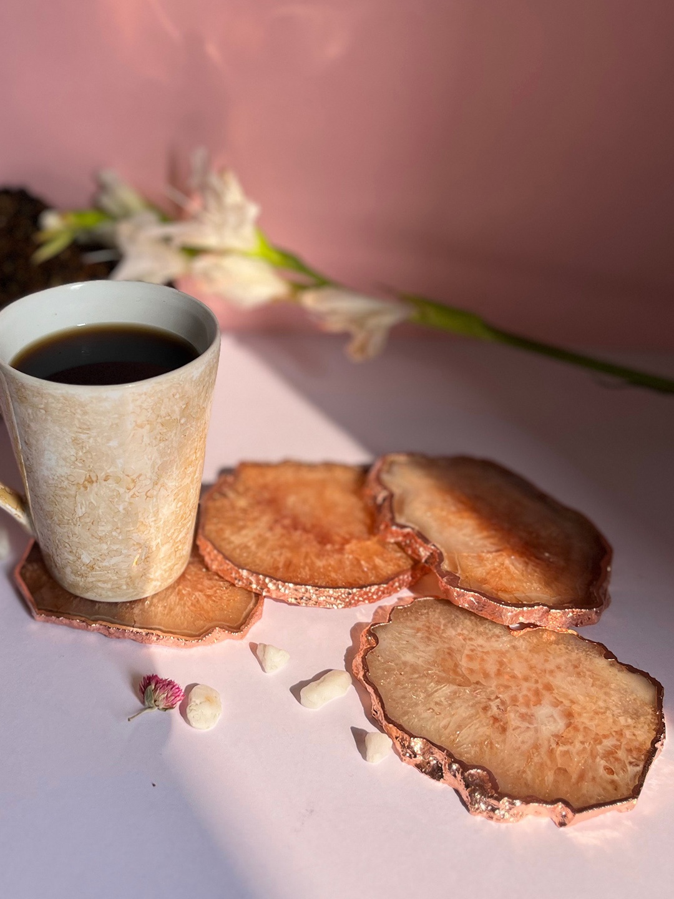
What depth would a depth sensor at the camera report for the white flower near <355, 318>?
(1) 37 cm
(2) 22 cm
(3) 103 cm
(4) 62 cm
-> (4)
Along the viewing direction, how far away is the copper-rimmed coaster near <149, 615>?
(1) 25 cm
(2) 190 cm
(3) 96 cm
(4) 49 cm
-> (4)
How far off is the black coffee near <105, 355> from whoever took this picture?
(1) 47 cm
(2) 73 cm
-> (1)
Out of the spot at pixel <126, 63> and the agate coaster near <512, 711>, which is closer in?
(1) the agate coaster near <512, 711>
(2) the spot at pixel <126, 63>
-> (1)
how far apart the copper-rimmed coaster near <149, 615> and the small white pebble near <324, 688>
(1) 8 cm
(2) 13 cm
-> (1)
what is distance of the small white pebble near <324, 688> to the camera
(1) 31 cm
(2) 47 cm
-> (2)
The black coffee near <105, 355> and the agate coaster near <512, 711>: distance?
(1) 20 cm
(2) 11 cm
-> (1)
